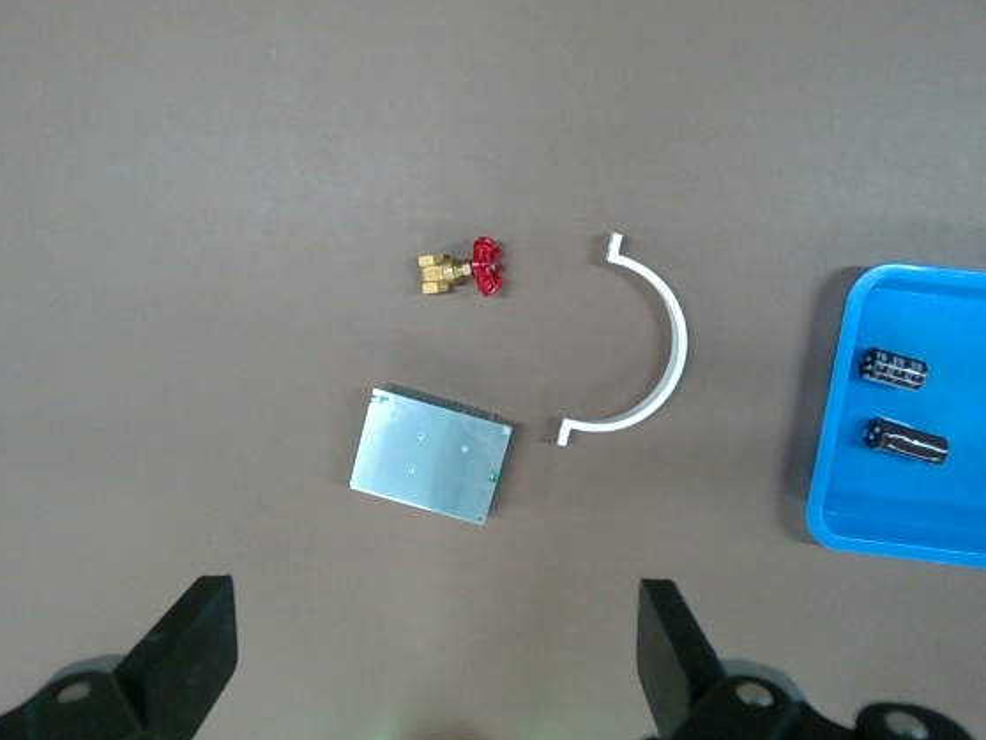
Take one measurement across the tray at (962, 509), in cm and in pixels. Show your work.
Physical size ~ 26.3 cm
Edges: (920, 559), (951, 269)
Apparent size = sqrt((951 - 920)**2 + (559 - 269)**2) = 292 px
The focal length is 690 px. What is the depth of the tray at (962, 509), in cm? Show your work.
Depth = focal length * physical size / apparent size = 690 * 26.3 / 292 = 62.1 cm
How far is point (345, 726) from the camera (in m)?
0.714
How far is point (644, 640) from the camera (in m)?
0.145
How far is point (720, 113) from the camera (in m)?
0.600
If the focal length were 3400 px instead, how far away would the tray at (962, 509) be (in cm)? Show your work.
Depth = focal length * physical size / apparent size = 3400 * 26.3 / 292 = 306.2 cm
